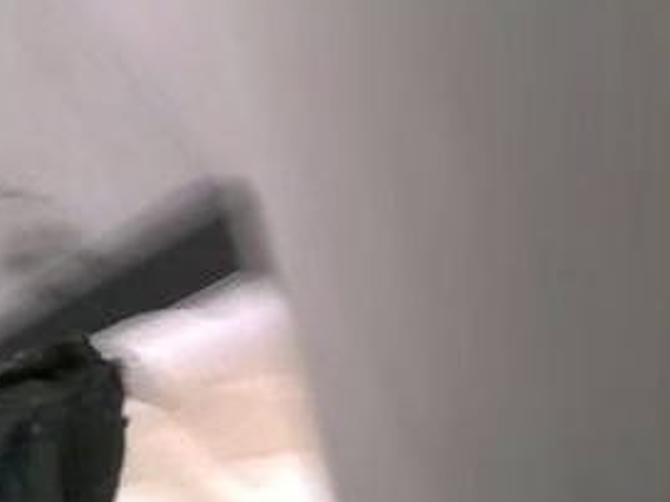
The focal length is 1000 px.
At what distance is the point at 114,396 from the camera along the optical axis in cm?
9.7

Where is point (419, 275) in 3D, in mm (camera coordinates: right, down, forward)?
(5, 1, 55)

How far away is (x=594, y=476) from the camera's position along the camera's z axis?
0.183 ft

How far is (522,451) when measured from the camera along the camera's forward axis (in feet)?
0.18

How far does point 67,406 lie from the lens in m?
0.09

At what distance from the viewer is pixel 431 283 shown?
5.5cm

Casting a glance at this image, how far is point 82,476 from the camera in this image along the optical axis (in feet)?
0.28

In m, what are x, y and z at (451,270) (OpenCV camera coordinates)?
(0.006, 0.001, 0.054)

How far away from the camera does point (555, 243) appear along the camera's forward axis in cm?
5.2

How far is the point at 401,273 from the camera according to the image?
2.20 inches

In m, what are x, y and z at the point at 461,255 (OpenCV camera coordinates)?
(0.007, 0.000, 0.054)

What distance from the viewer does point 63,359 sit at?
9.6cm
